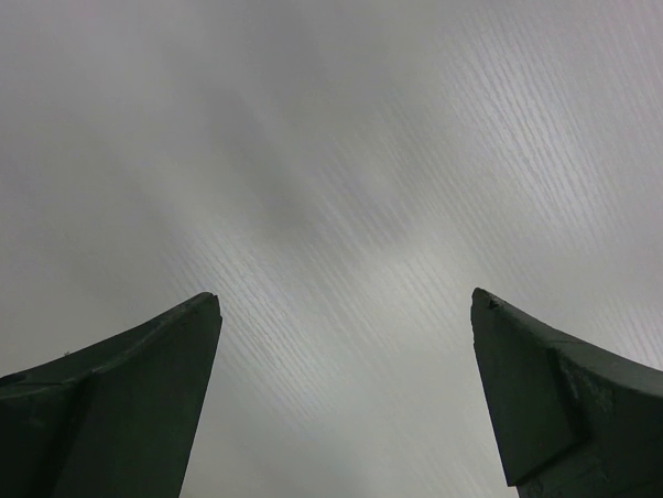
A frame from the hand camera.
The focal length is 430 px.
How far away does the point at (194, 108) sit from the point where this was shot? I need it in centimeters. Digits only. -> 19.7
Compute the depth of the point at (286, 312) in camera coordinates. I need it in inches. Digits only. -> 9.0
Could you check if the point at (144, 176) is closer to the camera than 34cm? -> Yep.
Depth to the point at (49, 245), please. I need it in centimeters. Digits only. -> 21.4
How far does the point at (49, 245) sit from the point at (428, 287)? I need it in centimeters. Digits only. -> 19.3
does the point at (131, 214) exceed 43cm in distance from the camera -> Nope.
